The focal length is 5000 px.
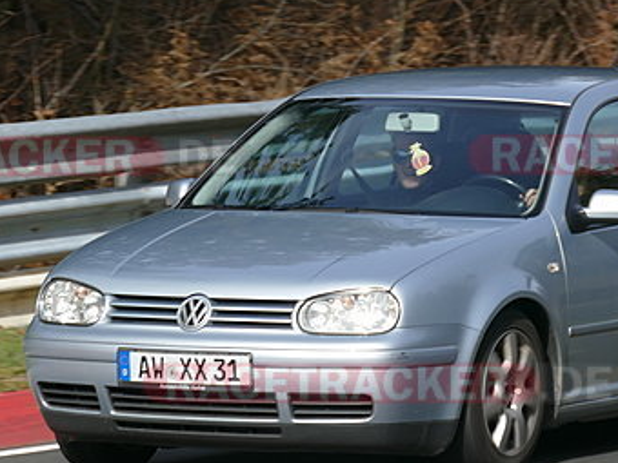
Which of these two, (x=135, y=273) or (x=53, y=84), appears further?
(x=53, y=84)

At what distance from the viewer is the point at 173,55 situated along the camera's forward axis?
3835 centimetres

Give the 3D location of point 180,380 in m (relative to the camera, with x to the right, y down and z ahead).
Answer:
(-0.48, 0.55, 18.62)

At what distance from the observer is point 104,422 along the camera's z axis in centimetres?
1913

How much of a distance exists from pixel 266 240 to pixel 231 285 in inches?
32.9

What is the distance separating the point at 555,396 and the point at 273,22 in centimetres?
1977

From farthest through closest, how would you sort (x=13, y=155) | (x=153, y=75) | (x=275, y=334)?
(x=153, y=75) → (x=13, y=155) → (x=275, y=334)

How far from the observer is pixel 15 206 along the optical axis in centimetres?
2732

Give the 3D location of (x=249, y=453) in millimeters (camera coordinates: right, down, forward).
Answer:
(-252, 946, 21355)

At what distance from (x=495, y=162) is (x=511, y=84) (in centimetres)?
97

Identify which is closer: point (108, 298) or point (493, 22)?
point (108, 298)

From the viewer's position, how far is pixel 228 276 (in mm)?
18741

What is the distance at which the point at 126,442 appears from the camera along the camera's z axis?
63.3ft

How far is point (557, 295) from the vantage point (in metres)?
19.9

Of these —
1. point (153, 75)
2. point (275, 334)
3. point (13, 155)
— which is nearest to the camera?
point (275, 334)

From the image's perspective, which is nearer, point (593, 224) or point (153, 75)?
point (593, 224)

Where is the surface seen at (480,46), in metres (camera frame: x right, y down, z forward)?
(1.50, -1.61, 43.54)

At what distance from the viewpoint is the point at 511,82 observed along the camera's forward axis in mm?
21534

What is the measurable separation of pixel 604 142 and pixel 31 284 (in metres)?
6.82

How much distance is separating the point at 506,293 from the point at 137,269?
1.42 meters

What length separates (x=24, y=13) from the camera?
42.8 metres

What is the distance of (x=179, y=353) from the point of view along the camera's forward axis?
18621 millimetres

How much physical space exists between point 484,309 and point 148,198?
9.57 metres
